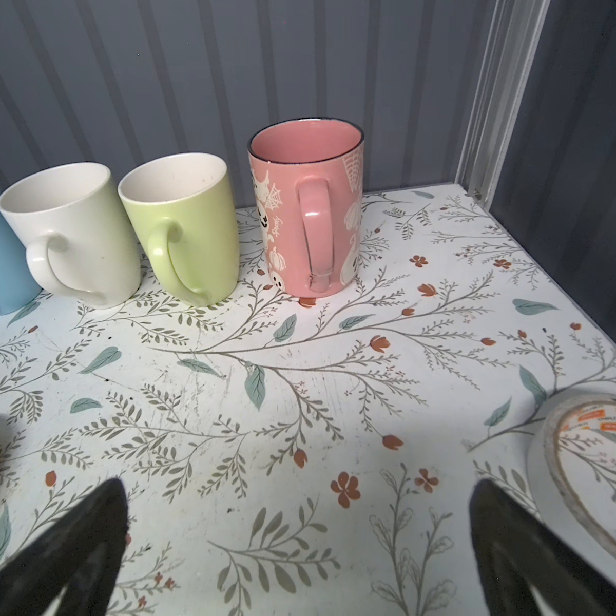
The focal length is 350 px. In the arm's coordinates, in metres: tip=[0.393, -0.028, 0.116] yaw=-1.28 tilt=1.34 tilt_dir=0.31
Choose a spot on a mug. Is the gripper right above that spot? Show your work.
Mug: pixel (160, 210)
Spot straight below the gripper: (315, 600)
Gap right in the picture ≈ -0.097 m
Gap up in the picture ≈ 0.174 m
Picture right, in the arm's axes = (cos(yaw), sin(yaw)) = (cos(-1.28), sin(-1.28)) = (0.287, -0.958)
Picture up, in the arm's axes = (-sin(yaw), cos(yaw)) = (0.958, 0.287)
Move = gap right × picture right + gap up × picture up = -0.097 × (0.287, -0.958) + 0.174 × (0.958, 0.287) = (0.139, 0.143) m
Target = tip + move = (0.393, -0.028) + (0.139, 0.143) = (0.532, 0.115) m
Distance to move = √(0.139² + 0.143²) = 0.199 m
Lined up (within 0.02 m)? 0.199 ≥ 0.02, so no
